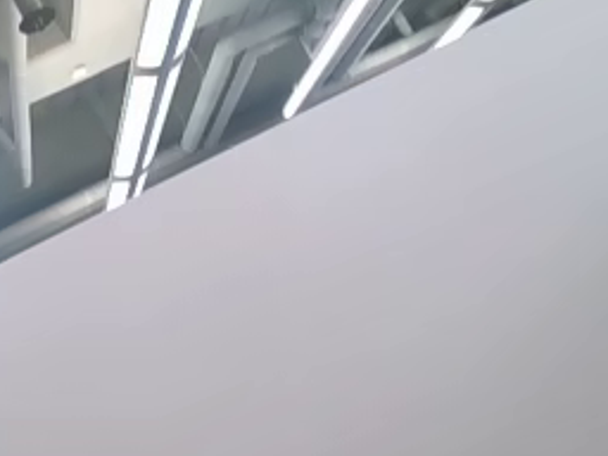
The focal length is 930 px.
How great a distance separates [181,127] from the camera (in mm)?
4898

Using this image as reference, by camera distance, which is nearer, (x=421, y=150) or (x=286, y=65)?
(x=421, y=150)

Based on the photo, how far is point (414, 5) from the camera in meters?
4.839

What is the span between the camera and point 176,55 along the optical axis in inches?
128.28

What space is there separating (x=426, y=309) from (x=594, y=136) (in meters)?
0.216

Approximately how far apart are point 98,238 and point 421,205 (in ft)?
0.856

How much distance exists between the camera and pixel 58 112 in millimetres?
4349

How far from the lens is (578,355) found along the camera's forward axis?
761 mm

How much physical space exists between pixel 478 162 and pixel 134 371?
0.330m

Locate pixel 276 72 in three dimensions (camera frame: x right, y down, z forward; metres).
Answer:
(-0.157, -0.803, 4.961)

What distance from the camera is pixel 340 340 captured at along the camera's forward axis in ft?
2.367

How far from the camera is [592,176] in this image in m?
0.810

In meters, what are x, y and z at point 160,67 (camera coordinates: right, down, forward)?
(-0.508, -0.557, 3.269)

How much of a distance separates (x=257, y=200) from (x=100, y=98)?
12.623 feet

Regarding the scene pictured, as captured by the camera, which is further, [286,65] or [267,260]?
[286,65]

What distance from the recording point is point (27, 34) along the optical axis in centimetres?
339.8

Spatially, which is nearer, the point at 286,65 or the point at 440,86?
the point at 440,86

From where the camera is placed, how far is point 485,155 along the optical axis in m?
0.790

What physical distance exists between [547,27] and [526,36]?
2.3cm

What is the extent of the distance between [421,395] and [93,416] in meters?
0.251

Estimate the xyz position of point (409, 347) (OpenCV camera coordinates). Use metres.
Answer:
(0.081, 0.094, 0.729)
